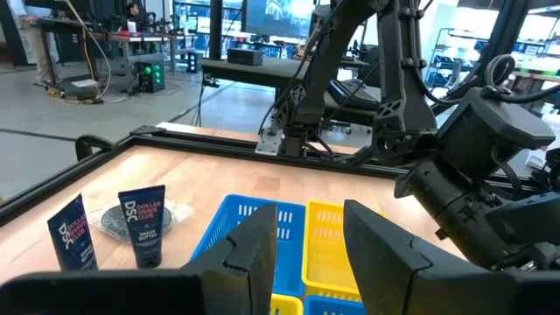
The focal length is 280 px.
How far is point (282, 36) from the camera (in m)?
0.96
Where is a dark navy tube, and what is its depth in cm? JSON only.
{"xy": [68, 227], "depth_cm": 25.8}
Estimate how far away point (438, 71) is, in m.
5.03
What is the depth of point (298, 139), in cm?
63.5
